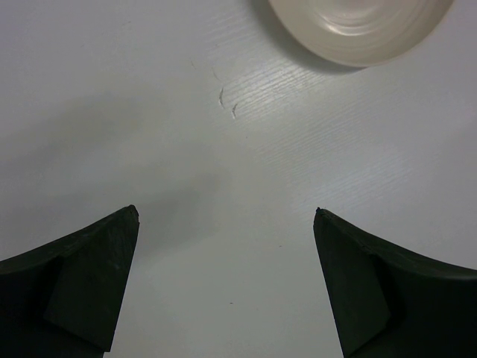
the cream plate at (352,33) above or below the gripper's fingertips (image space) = above
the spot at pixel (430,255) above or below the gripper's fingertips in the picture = below
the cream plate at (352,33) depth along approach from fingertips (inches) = 7.8
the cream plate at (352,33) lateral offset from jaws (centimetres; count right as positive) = 11.3
